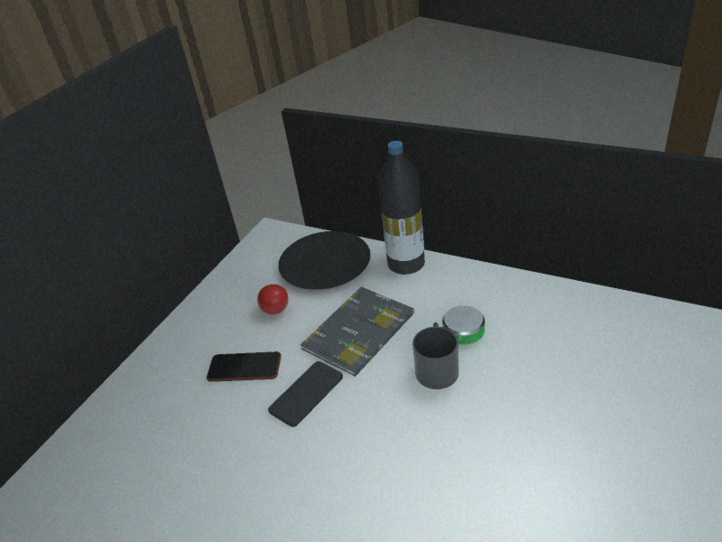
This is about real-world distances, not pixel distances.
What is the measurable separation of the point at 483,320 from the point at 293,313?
0.416 metres

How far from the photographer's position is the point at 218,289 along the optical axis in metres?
1.517

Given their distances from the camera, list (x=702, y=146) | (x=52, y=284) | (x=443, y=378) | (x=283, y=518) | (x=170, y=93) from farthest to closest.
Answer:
1. (x=702, y=146)
2. (x=170, y=93)
3. (x=52, y=284)
4. (x=443, y=378)
5. (x=283, y=518)

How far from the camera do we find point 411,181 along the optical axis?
1.336 meters

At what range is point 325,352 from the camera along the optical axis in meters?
1.301

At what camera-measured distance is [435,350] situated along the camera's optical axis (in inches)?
49.66

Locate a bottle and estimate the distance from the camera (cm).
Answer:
(401, 212), 137.1 cm

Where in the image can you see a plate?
(324, 260)

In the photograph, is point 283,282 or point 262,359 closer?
point 262,359

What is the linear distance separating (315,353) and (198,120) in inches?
27.11

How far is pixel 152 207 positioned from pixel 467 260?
0.751 metres

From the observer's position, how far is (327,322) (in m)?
1.368

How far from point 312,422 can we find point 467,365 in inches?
12.43

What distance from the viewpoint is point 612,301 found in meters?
1.335

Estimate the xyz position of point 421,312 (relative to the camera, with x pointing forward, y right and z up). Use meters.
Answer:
(1.377, 0.130, -0.088)

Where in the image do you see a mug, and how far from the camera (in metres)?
(436, 348), 1.256 metres

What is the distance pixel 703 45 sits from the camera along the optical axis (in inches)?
90.15

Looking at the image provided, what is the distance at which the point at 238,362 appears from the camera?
1314 mm

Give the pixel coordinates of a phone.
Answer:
(305, 394)

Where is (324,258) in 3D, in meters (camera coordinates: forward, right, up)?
(1.554, -0.088, 0.029)

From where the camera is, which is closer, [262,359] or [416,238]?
[262,359]
